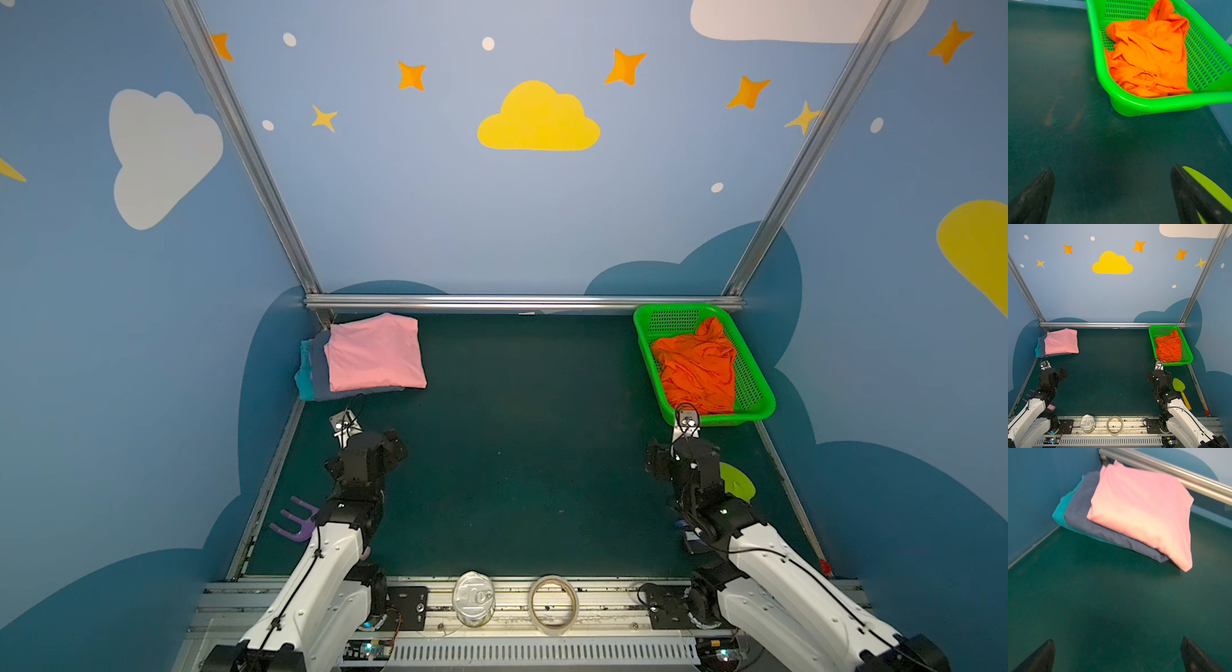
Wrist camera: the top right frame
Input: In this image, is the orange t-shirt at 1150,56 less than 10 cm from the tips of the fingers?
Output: no
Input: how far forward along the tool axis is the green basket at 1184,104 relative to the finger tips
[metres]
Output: approximately 0.086 m
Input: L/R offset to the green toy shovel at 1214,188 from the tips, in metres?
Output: right by 0.168 m
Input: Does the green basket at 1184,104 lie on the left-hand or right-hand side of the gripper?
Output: right
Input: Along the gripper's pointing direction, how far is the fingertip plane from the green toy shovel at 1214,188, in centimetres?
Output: approximately 6.1 cm
